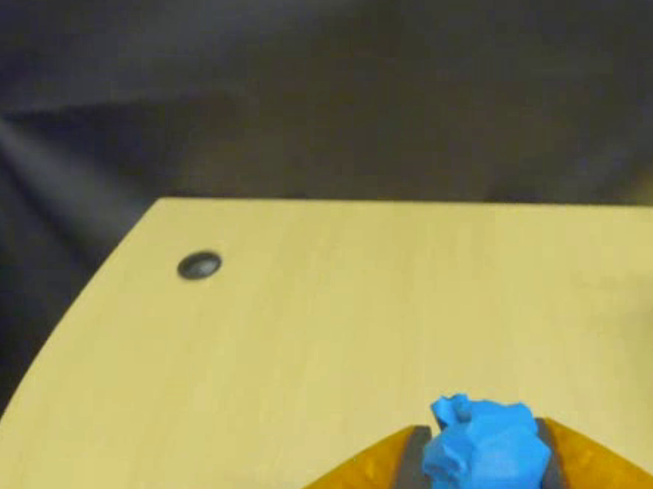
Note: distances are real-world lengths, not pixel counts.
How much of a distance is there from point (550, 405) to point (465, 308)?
0.528 ft

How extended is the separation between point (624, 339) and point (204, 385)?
447 mm

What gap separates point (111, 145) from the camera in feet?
2.323

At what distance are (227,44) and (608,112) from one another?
1.639ft

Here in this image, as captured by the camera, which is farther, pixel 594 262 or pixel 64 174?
pixel 64 174

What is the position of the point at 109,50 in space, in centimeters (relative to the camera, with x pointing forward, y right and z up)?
(59.7, -34.3, 30.2)

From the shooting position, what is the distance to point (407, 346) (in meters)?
0.471

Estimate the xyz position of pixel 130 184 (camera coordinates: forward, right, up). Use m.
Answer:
(0.751, -0.338, 0.104)

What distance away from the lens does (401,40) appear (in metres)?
0.503

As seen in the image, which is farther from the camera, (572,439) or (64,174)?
(64,174)

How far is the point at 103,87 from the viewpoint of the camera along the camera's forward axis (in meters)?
0.641

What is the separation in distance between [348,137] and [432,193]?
0.145 m

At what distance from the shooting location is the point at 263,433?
0.427 m

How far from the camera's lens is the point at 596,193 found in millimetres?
567

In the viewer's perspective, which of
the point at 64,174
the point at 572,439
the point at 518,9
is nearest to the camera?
the point at 572,439

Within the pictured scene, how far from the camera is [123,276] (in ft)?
2.147

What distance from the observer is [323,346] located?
1.629ft

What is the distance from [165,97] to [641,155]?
67.3cm

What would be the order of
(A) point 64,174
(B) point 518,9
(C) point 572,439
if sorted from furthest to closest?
(A) point 64,174
(B) point 518,9
(C) point 572,439

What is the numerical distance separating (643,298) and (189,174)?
65.9cm

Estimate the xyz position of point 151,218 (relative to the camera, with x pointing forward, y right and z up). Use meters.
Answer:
(0.767, -0.301, 0.043)

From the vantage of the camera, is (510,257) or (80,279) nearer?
(510,257)

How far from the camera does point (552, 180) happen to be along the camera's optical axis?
57.3cm
